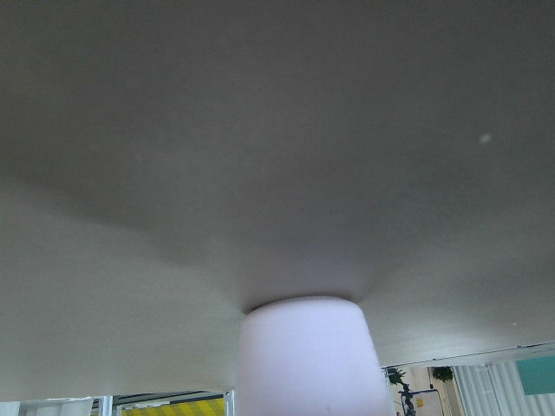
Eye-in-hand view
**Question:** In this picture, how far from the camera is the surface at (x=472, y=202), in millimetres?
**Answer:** about 101 millimetres

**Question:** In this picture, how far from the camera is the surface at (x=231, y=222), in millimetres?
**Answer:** about 99 millimetres

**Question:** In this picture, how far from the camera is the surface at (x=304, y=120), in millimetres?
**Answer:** about 66 millimetres

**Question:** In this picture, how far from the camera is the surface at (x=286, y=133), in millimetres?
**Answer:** about 69 millimetres

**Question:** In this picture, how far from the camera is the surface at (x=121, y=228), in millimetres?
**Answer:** about 97 millimetres

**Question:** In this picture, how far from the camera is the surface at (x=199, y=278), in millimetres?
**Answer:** about 138 millimetres

